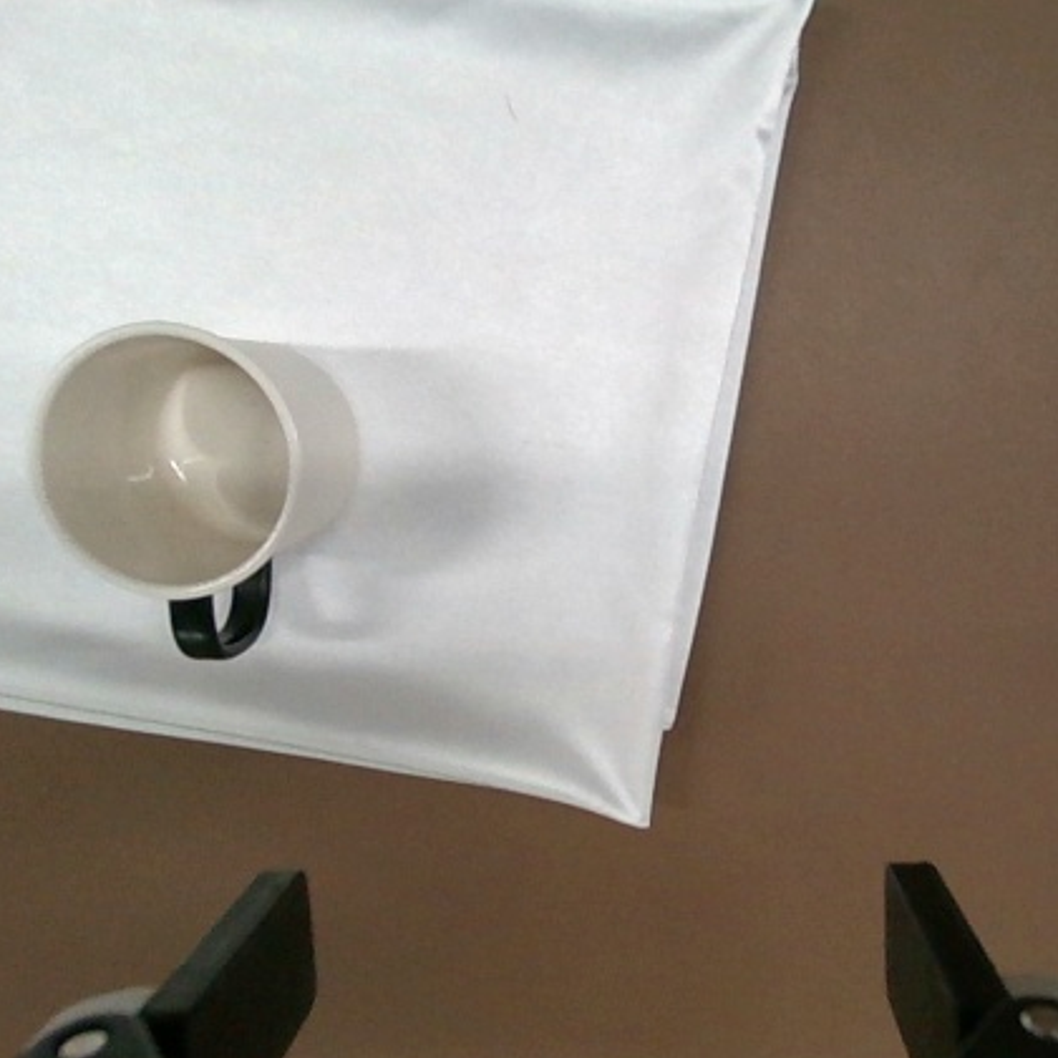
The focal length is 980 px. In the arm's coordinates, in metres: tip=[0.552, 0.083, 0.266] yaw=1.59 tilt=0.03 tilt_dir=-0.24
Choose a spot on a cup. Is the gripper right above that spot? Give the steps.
Cup: pixel (197, 452)
Going straight down, the gripper lands at: (638, 579)
Gap right in the image: about -0.188 m
Gap up in the image: about 0.057 m
Image right, in the arm's axes = (cos(yaw), sin(yaw)) = (cos(1.59), sin(1.59)) = (-0.019, 1.000)
Image up, in the arm's axes = (-sin(yaw), cos(yaw)) = (-1.000, -0.019)
Move = gap right * image right + gap up * image up = -0.188 * (-0.019, 1.000) + 0.057 * (-1.000, -0.019) = (-0.053, -0.189) m
Goal = tip + move = (0.552, 0.083) + (-0.053, -0.189) = (0.499, -0.106) m
Length of the move = sqrt((-0.053)^2 + (-0.189)^2) = 0.196 m
Lined up (within 0.02 m)? 0.196 >= 0.02, so no
